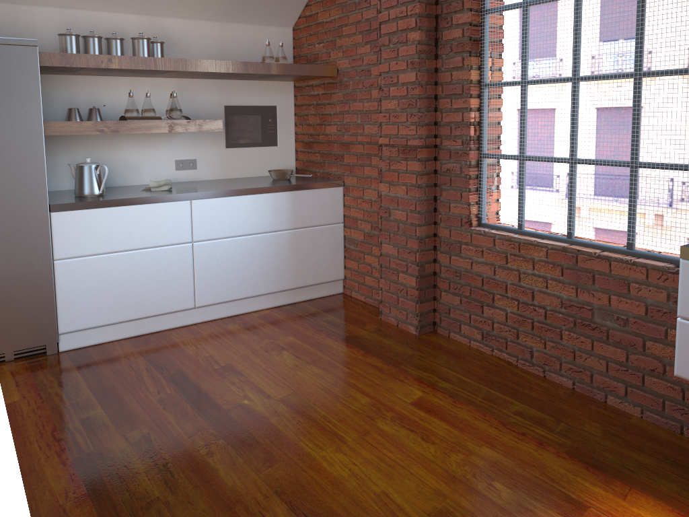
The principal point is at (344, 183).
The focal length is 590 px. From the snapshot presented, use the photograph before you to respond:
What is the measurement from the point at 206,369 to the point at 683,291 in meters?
2.30

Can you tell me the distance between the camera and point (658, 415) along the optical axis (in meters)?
2.55

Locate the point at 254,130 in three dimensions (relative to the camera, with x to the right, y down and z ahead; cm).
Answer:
(-73, -43, 475)

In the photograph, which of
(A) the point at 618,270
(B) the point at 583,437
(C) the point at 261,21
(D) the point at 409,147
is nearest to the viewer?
(B) the point at 583,437

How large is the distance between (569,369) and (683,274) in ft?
3.32

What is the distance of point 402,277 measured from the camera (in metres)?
3.70

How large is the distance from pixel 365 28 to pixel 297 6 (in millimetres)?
851

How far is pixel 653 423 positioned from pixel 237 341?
2.22 m

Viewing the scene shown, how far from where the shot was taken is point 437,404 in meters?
2.75

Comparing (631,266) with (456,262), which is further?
(456,262)

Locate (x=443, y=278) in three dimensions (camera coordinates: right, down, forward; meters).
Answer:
(0.61, 0.58, 3.61)

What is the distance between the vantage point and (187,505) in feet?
6.72

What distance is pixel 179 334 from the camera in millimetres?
3683

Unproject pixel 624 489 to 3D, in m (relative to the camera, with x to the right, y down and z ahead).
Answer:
(1.00, 1.09, 2.11)

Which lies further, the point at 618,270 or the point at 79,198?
the point at 79,198

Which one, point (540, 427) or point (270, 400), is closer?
point (540, 427)

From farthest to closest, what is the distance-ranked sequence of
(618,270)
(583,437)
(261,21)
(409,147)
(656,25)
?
(656,25)
(261,21)
(409,147)
(618,270)
(583,437)

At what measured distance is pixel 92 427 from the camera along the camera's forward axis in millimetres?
2582

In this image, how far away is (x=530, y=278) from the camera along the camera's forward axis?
3.05m

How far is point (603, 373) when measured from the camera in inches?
109

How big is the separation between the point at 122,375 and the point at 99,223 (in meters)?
0.89

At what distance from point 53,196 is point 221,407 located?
179 centimetres

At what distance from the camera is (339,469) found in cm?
225
